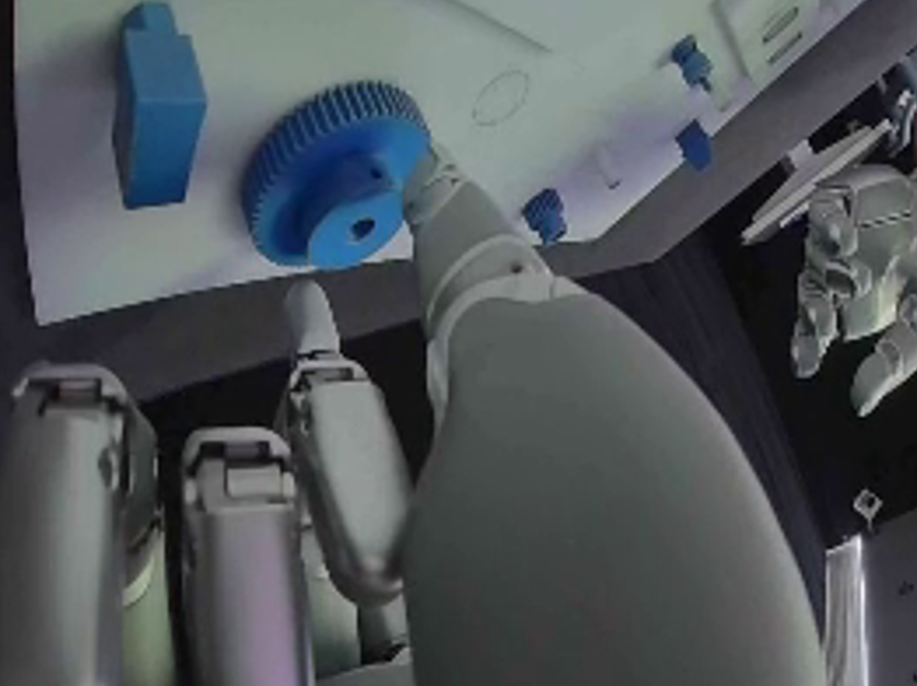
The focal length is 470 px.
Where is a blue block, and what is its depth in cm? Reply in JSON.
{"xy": [162, 96], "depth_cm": 6.4}
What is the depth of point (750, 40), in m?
0.180
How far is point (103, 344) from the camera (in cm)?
15.8
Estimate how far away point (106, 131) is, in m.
0.087
